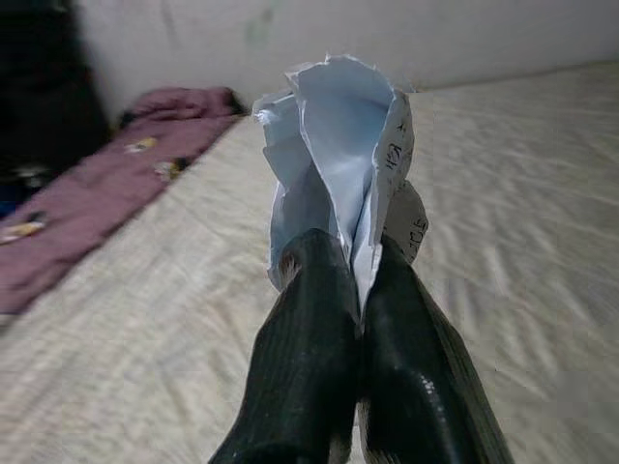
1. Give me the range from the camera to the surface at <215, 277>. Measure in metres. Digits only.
0.623
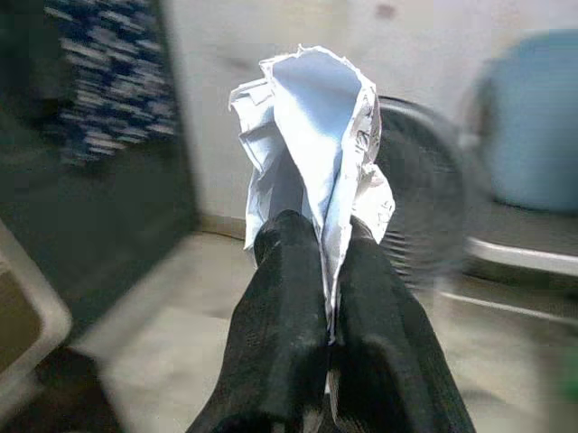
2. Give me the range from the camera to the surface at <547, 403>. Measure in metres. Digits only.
0.850
